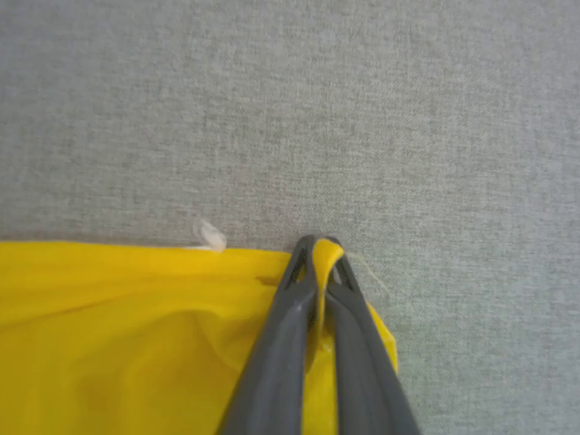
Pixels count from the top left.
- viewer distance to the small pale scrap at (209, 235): 10 cm.
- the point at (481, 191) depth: 11 cm.
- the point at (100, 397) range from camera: 9 cm.
